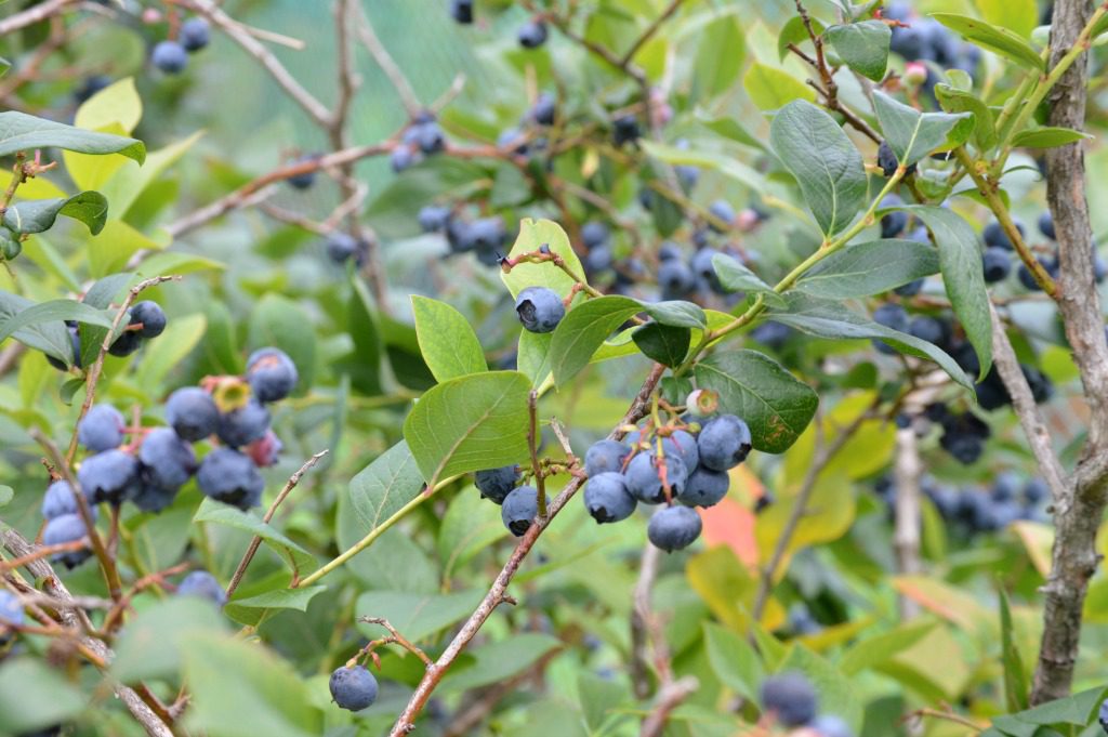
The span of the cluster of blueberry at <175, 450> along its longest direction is 6.6 cm.
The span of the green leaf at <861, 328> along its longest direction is 5.0 cm.
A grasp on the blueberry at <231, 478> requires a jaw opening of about 1.6 cm.
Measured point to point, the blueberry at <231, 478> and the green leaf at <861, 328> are 15.1 cm apart.
